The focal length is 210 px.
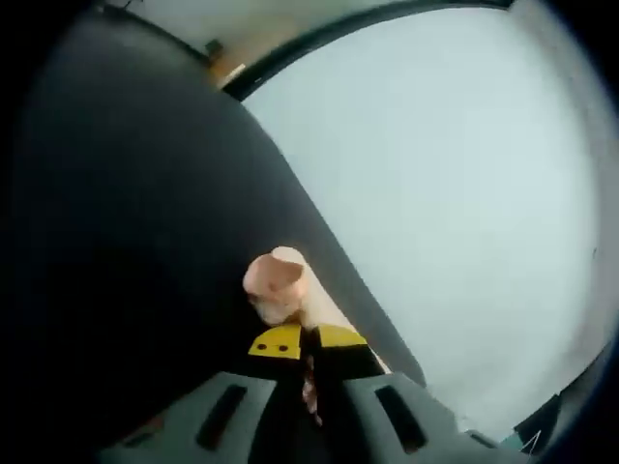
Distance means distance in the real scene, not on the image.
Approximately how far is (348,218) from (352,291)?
0.706 feet

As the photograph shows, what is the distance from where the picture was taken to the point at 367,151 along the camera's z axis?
0.49 metres

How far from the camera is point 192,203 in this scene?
0.453ft

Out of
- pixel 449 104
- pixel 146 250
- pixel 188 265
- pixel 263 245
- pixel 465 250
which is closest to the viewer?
pixel 146 250

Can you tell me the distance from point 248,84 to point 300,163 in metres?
0.31

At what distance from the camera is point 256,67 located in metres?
0.44

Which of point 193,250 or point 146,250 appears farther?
point 193,250

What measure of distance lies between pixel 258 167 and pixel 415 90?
48.8cm

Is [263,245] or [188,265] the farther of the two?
[263,245]

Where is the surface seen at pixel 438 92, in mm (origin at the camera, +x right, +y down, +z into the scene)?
(360, -408, 404)

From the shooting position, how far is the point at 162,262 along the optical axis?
0.298 feet

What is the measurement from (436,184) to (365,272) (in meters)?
0.33

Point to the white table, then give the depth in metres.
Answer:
[455, 194], 0.473 metres

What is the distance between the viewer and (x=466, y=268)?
513mm

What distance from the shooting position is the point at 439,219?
0.50m

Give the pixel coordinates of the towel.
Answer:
(280,285)

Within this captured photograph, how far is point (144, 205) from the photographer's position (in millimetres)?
93

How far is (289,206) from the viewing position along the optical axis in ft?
1.14

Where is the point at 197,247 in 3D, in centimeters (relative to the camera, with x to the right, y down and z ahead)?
(-7.8, 1.0, 12.2)
